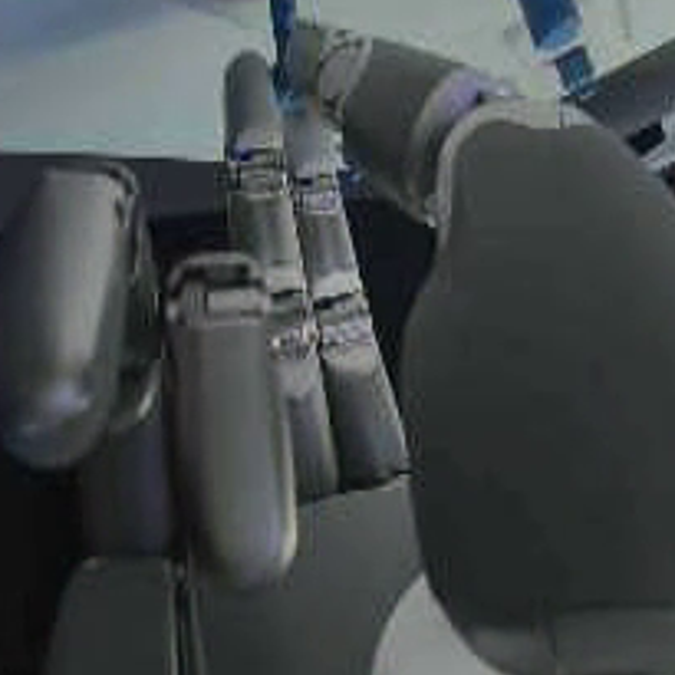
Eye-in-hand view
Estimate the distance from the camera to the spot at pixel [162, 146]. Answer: The spot at pixel [162, 146] appears at a camera distance of 21 cm.
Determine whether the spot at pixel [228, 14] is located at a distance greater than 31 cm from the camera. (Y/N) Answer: N
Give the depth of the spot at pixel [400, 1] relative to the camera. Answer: In camera coordinates, the spot at pixel [400, 1] has a depth of 15 cm.
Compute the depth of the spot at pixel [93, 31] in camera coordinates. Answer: Seen from the camera, the spot at pixel [93, 31] lies at a depth of 12 cm.
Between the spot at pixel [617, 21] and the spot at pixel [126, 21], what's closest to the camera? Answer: The nearer to the camera, of the spot at pixel [617, 21] and the spot at pixel [126, 21], is the spot at pixel [126, 21].
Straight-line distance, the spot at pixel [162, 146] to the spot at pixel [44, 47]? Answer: A straight line from the spot at pixel [162, 146] to the spot at pixel [44, 47] would be 10 cm long.
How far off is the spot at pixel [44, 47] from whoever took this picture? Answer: By my estimate, the spot at pixel [44, 47] is 11 cm from the camera.
